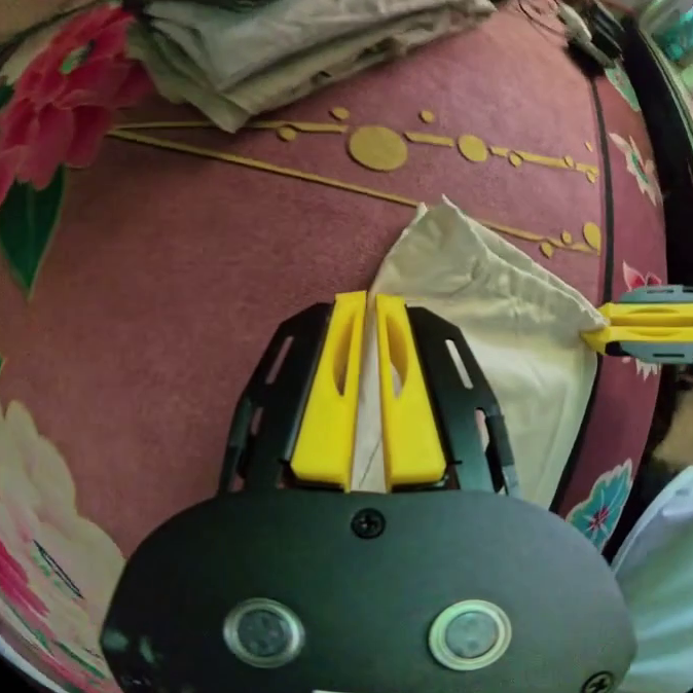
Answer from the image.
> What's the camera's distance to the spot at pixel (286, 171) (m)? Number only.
0.191
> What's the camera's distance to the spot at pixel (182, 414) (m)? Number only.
0.190
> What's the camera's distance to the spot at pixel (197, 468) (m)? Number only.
0.191
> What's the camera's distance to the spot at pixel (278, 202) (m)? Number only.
0.193
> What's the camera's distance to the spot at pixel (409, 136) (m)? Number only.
0.196
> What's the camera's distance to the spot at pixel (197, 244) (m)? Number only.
0.190
